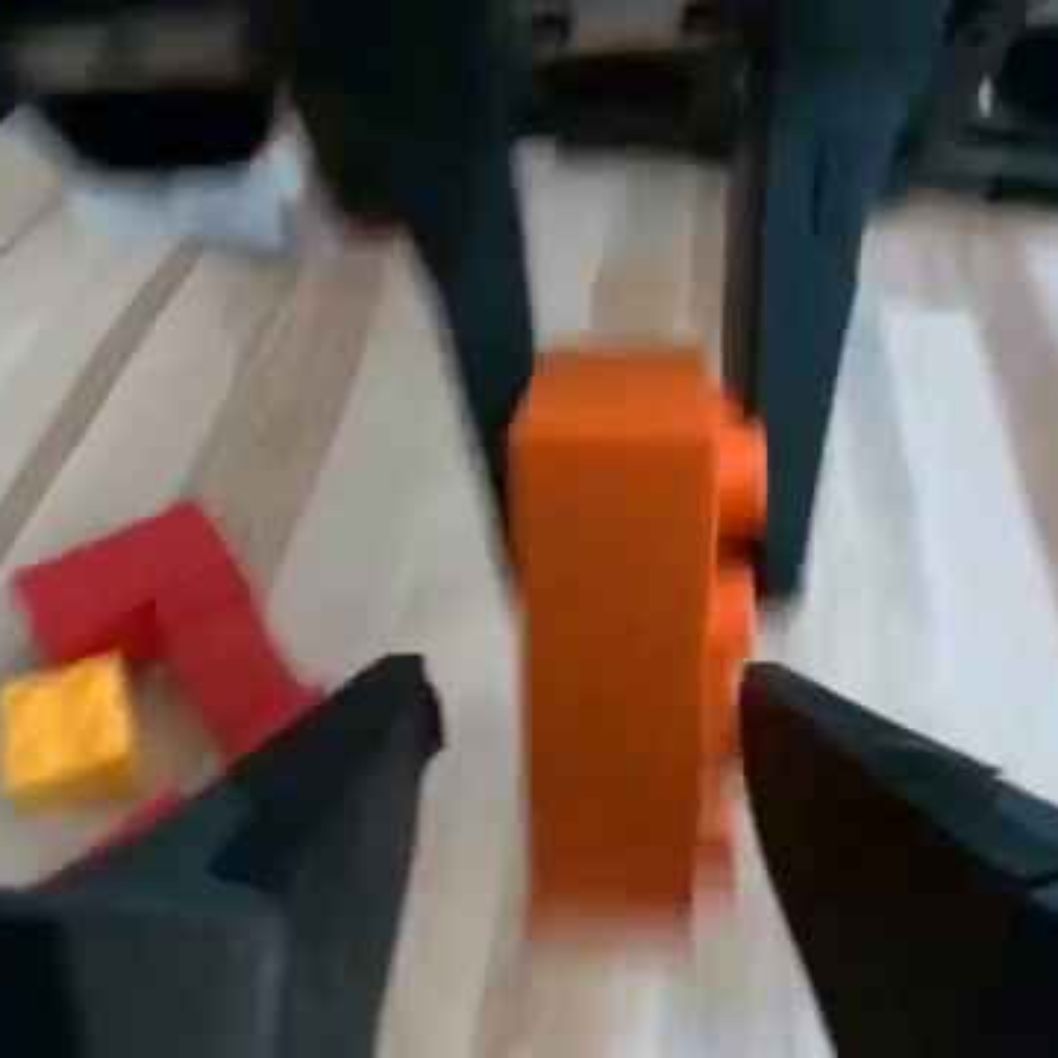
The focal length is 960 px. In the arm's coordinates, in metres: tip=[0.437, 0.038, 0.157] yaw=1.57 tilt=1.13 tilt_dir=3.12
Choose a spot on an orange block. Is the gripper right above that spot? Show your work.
Orange block: pixel (639, 456)
Going straight down, the gripper lands at: (591, 699)
Error right in the picture ≈ 0.000 m
Error up in the picture ≈ 0.004 m
Picture right, in the arm's axes = (cos(yaw), sin(yaw)) = (cos(1.57), sin(1.57)) = (0.001, 1.000)
Picture up, in the arm's axes = (-sin(yaw), cos(yaw)) = (-1.000, 0.001)
Move = error right × picture right + error up × picture up = 0.000 × (0.001, 1.000) + 0.004 × (-1.000, 0.001) = (-0.004, 0.000) m
Target = tip + move = (0.437, 0.038) + (-0.004, 0.000) = (0.433, 0.038) m
Distance to move = √((-0.004)² + 0.000²) = 0.004 m
Lined up (within 0.02 m)? 0.004 < 0.02, so yes
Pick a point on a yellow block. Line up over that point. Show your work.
Yellow block: pixel (69, 739)
Going straight down, the gripper lands at: (591, 699)
Error right in the picture ≈ -0.119 m
Error up in the picture ≈ 0.073 m (as if seen from straight overhead; perspective puts the point's pixel below the landing spot)
Picture right, in the arm's axes = (cos(yaw), sin(yaw)) = (cos(1.57), sin(1.57)) = (0.001, 1.000)
Picture up, in the arm's axes = (-sin(yaw), cos(yaw)) = (-1.000, 0.001)
Move = error right × picture right + error up × picture up = -0.119 × (0.001, 1.000) + 0.073 × (-1.000, 0.001) = (-0.073, -0.119) m
Target = tip + move = (0.437, 0.038) + (-0.073, -0.119) = (0.364, -0.081) m
Distance to move = √((-0.073)² + (-0.119)²) = 0.140 m
Lined up before moving (within 0.02 m)? 0.140 ≥ 0.02, so no
